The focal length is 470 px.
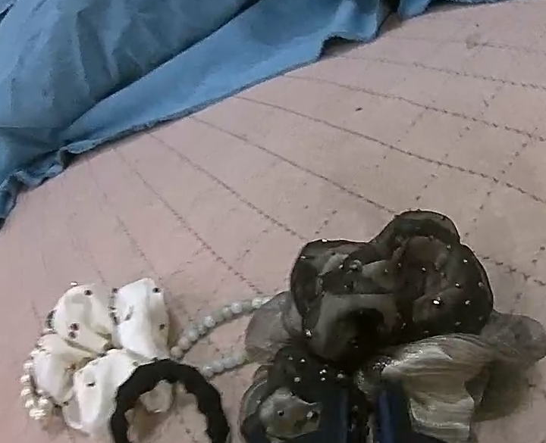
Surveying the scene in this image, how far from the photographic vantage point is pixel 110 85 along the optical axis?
0.490 metres

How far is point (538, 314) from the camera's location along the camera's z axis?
136 mm

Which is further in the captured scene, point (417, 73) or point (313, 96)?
point (313, 96)

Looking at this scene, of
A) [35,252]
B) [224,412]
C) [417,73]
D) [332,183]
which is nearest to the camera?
[224,412]

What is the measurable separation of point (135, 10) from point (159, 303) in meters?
0.339

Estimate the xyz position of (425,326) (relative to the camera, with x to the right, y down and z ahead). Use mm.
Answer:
(40, 28, 116)

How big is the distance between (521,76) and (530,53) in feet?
0.086

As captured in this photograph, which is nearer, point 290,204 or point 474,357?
point 474,357

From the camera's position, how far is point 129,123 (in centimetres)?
47.7

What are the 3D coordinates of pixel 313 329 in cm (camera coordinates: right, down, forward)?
(1.1, 2.9, 12.2)

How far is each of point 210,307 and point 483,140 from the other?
0.156 metres

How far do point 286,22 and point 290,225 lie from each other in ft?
0.816

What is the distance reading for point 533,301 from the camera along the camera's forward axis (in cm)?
14.0

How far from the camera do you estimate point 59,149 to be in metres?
0.555

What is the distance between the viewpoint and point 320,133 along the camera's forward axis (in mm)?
279

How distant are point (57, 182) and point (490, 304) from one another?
0.522 metres

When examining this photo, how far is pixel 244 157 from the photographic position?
30.6 centimetres

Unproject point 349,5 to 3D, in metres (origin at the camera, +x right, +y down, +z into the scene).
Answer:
(0.059, -0.189, 0.370)

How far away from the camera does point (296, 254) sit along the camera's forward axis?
0.220 m

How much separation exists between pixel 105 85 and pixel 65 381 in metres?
0.376

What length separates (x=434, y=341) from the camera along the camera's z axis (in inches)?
4.43

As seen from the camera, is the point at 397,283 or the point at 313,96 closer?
the point at 397,283

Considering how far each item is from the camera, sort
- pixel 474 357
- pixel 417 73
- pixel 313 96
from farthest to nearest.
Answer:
pixel 313 96 → pixel 417 73 → pixel 474 357
